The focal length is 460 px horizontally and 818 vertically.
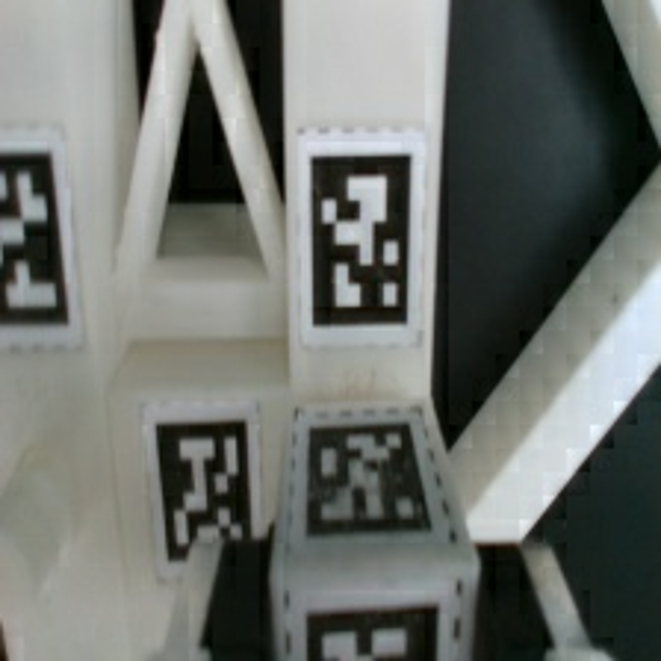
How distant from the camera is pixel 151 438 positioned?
10.2 cm

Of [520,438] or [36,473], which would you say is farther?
[520,438]

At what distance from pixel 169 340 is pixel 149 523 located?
0.024m

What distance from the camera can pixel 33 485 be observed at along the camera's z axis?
9.7cm

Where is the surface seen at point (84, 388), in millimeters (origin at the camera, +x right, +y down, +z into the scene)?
(-54, 8, 100)

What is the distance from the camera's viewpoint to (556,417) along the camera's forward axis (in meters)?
0.177

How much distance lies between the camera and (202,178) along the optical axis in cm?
19.0

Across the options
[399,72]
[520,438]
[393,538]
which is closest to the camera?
[393,538]

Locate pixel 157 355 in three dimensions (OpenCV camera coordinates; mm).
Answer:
(-40, 4, 105)

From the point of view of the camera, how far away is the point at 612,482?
0.717 ft

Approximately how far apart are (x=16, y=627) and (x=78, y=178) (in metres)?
0.051

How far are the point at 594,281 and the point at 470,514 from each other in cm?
7.2

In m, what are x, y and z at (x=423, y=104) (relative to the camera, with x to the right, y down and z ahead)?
(0.017, -0.024, 0.089)

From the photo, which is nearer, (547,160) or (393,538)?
(393,538)

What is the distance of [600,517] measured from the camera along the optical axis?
22.2cm

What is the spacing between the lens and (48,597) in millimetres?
109

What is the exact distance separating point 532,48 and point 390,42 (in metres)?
0.117

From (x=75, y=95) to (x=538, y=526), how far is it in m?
0.213

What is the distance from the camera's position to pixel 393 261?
0.094 metres

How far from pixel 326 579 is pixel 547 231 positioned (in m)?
0.163

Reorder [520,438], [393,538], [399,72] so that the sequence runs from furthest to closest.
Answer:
[520,438], [399,72], [393,538]

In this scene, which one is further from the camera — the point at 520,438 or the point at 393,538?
the point at 520,438

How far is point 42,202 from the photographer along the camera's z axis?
0.303 feet
